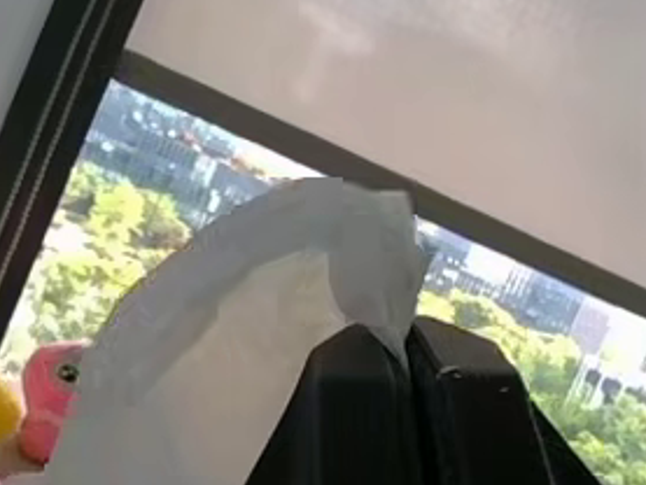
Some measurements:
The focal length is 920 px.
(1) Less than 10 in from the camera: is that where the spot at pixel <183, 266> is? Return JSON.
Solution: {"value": true}
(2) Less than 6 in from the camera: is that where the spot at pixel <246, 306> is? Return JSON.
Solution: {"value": true}
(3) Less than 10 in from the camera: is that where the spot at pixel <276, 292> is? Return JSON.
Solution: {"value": true}
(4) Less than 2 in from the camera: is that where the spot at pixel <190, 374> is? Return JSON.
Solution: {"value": false}
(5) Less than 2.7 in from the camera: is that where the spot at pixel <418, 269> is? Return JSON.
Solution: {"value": false}
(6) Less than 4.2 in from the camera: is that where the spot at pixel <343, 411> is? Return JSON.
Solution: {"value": true}
